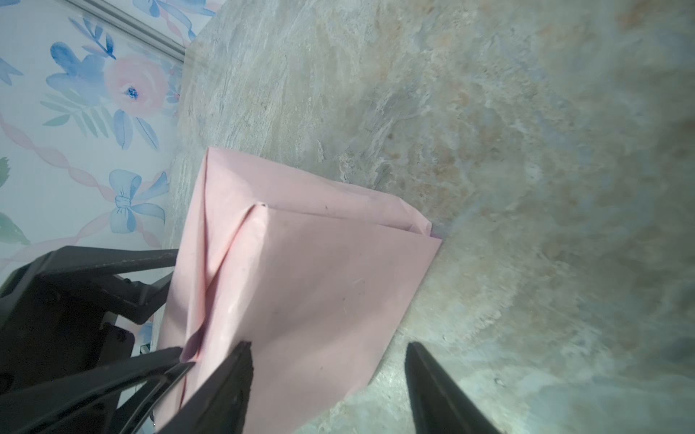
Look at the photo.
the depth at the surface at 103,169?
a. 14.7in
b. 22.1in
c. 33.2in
b
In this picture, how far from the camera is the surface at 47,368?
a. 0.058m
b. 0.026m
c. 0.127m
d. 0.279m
c
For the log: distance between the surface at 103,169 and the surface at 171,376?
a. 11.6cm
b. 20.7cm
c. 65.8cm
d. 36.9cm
c
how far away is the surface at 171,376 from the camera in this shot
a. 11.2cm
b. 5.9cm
a
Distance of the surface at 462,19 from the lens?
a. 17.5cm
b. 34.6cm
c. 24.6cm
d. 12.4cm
a
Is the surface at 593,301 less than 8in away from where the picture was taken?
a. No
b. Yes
b
